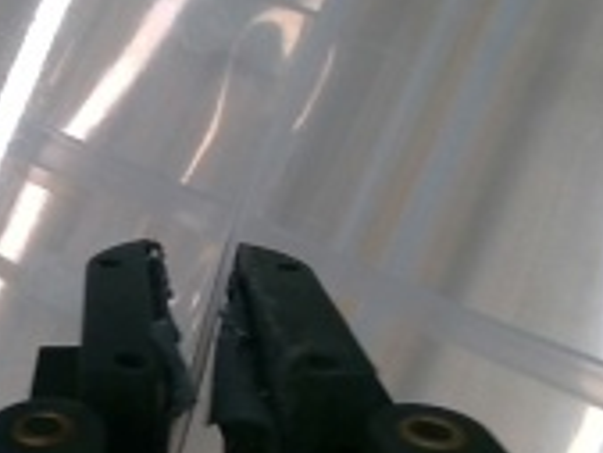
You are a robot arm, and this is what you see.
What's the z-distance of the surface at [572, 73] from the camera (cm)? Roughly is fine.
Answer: 29 centimetres
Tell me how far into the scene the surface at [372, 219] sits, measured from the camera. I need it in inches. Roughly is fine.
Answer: 11 inches
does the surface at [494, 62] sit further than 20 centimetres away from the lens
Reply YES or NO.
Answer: YES
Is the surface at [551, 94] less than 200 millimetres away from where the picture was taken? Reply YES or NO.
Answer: NO
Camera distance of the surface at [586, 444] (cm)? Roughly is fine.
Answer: 26 centimetres
